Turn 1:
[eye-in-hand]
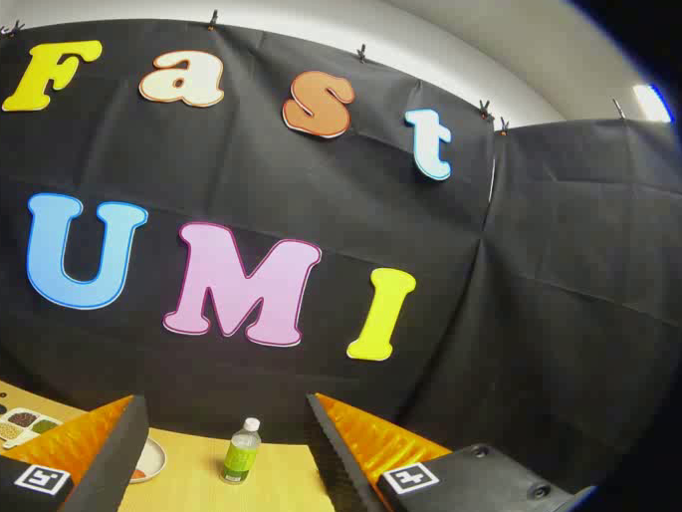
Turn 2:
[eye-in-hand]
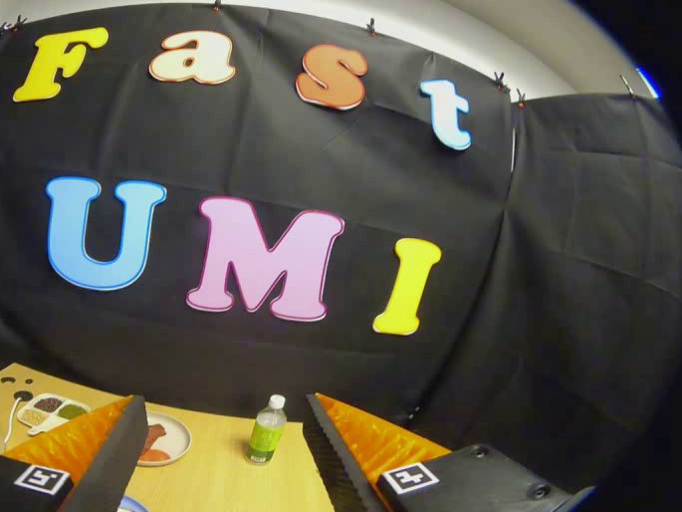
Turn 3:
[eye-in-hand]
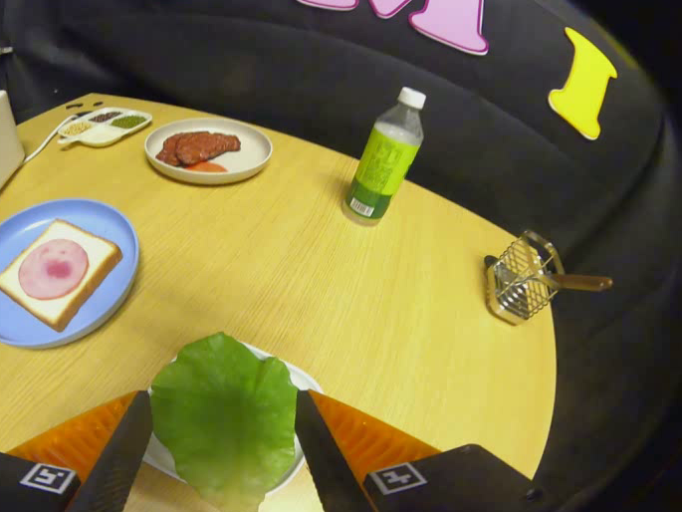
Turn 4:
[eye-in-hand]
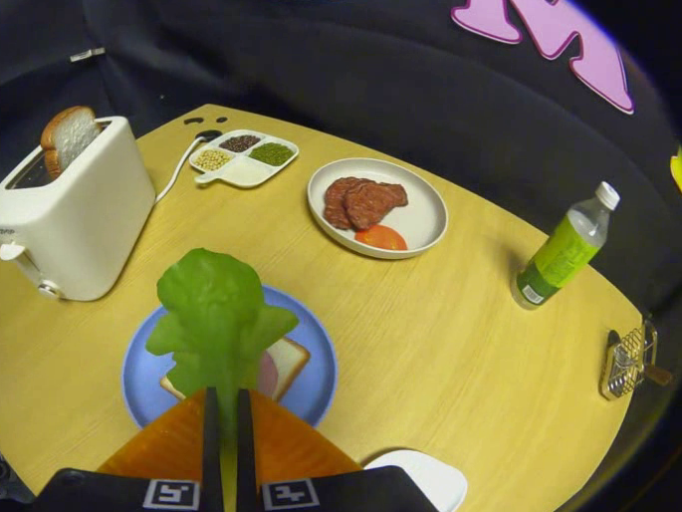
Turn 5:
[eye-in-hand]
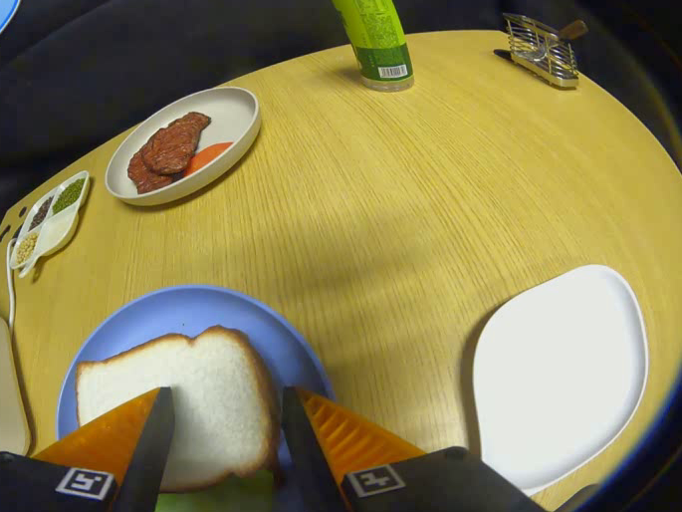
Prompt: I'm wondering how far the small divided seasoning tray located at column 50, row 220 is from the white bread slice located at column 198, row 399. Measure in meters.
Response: 0.389 meters

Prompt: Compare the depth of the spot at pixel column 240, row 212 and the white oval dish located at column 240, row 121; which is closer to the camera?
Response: the spot at pixel column 240, row 212

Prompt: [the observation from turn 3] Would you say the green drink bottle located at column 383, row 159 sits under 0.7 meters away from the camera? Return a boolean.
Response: true

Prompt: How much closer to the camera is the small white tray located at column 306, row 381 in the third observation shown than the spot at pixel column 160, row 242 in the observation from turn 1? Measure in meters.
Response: 0.461 meters

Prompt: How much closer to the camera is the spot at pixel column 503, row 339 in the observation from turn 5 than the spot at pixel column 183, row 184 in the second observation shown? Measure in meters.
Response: 0.567 meters

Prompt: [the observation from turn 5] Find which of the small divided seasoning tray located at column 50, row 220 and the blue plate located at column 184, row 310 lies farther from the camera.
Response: the small divided seasoning tray

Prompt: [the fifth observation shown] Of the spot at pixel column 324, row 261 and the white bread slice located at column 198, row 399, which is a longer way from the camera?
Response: the spot at pixel column 324, row 261

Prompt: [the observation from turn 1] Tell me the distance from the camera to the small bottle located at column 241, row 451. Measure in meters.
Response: 0.505 meters

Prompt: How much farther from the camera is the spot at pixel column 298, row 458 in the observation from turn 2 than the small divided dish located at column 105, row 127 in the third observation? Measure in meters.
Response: 0.156 meters

